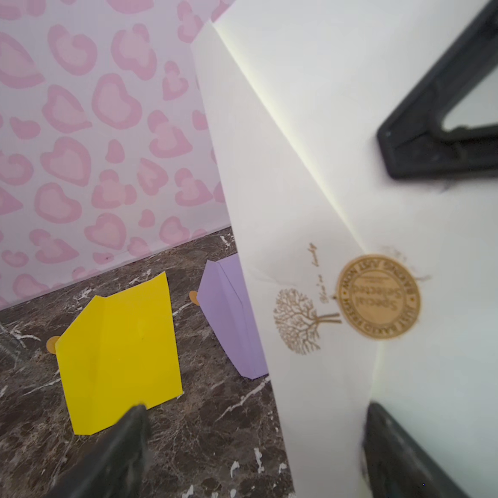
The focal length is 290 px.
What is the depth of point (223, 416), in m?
0.315
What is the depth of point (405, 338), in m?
0.080
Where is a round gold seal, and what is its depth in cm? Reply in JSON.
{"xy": [379, 296], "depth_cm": 8.4}
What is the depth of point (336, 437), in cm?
9.9
